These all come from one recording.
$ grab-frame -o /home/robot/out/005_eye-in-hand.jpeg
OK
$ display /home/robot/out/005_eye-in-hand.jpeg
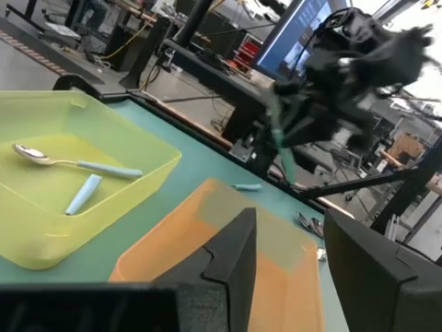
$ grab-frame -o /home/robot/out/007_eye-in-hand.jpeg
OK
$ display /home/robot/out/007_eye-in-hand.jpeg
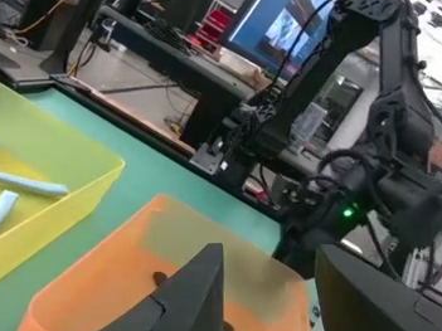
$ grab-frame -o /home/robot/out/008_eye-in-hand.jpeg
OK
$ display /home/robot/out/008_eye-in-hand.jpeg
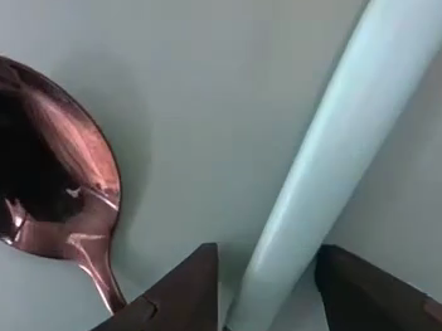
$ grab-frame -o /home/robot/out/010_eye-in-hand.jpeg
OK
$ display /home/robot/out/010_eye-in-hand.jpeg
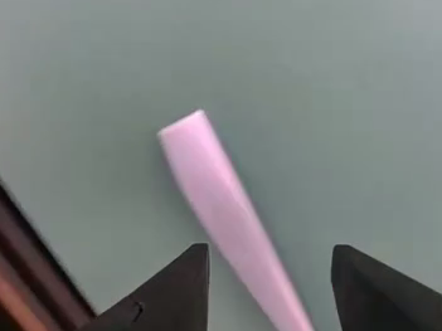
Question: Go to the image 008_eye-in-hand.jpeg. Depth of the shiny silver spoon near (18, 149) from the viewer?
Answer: 97 mm.

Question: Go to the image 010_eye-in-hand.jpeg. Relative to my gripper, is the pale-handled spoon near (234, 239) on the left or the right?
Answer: Left.

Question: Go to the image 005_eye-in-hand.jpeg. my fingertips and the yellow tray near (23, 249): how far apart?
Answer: 263 mm.

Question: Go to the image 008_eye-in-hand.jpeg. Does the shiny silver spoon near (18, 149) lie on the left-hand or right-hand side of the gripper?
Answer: Left.

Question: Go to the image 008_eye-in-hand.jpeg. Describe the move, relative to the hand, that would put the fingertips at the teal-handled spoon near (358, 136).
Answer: 17 mm right, 36 mm up and 10 mm back.

